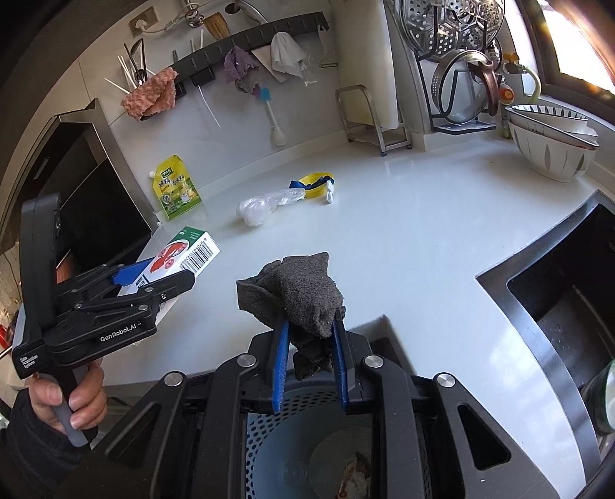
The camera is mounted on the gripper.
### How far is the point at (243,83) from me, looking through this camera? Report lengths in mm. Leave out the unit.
443

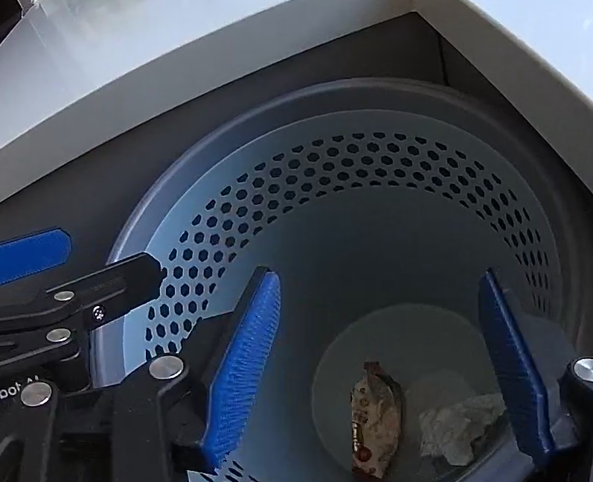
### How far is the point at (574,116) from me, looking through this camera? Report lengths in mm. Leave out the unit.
135

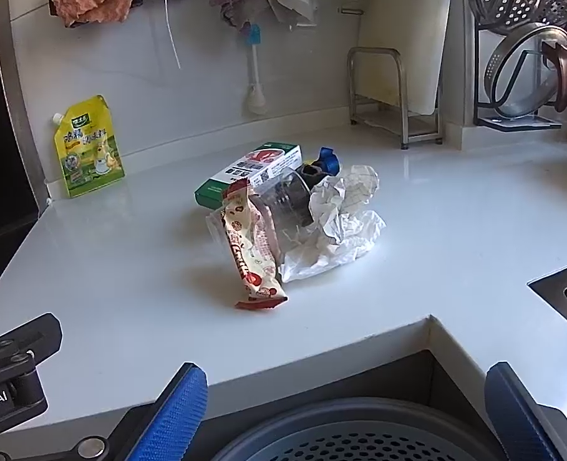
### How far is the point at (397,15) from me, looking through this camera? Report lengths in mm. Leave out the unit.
556

